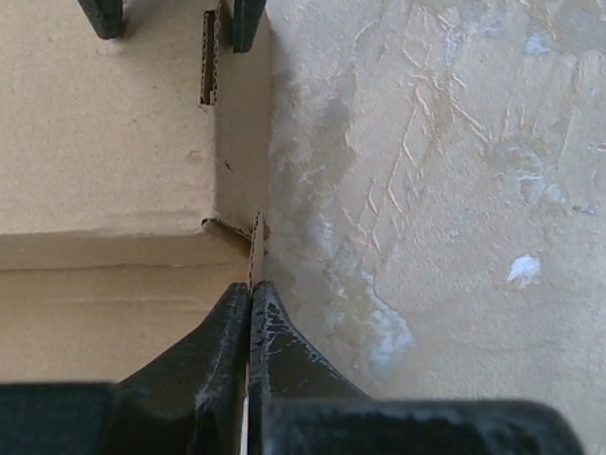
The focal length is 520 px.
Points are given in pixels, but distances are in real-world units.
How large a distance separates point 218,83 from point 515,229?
10.1cm

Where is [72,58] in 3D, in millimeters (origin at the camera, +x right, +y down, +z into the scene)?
(-67, -49, 145)

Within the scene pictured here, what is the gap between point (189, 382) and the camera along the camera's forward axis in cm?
8.0

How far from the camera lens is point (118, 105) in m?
0.14

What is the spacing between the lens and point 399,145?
17.8 cm

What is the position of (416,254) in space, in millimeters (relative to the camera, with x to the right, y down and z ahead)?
(36, 9, 169)

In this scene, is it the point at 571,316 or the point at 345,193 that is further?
the point at 345,193

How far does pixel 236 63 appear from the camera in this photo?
0.502 feet

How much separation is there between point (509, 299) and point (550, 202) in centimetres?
3.3

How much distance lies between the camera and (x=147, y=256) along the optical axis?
156mm

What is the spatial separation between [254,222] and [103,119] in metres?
0.05

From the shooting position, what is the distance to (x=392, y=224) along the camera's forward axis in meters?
0.17

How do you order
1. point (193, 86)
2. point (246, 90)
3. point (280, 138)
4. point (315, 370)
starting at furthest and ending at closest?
point (280, 138) > point (246, 90) > point (193, 86) > point (315, 370)

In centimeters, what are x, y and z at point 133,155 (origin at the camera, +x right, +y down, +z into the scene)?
(-4.5, -1.9, 13.6)

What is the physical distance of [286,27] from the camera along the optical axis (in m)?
0.20

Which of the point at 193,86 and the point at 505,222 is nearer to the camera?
the point at 193,86

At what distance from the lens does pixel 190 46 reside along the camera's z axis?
0.14 m

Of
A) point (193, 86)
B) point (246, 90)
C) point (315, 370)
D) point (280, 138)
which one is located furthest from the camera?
point (280, 138)

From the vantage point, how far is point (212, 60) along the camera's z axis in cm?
13.8

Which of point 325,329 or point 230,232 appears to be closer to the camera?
point 230,232

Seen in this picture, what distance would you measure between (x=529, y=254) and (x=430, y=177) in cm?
3.9

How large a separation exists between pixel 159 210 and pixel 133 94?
0.03m

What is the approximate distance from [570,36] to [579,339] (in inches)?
3.89
